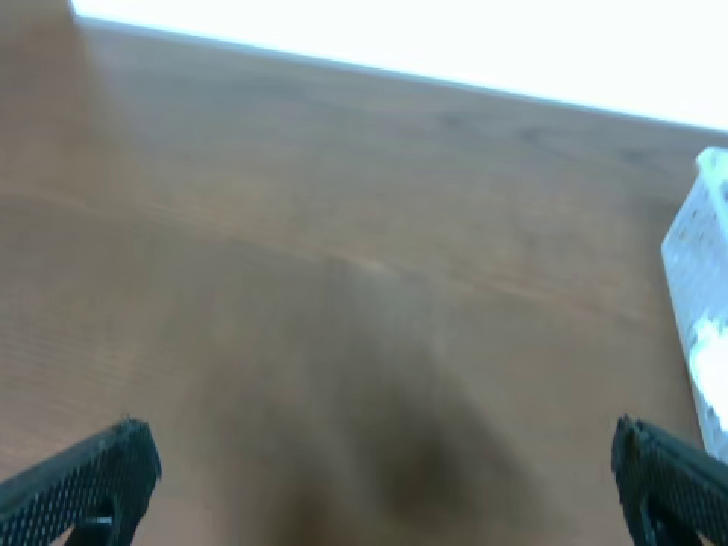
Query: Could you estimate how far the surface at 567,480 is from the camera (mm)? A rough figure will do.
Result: approximately 271 millimeters
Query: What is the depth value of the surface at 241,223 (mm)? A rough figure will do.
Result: approximately 401 millimeters
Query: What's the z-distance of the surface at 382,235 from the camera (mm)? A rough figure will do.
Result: approximately 401 millimeters
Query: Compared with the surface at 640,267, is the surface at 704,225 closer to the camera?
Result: yes
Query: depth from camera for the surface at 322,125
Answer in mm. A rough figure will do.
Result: approximately 511 millimeters
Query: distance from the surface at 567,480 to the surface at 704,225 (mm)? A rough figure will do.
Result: approximately 205 millimeters
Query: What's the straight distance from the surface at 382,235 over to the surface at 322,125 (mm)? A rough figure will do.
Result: approximately 175 millimeters
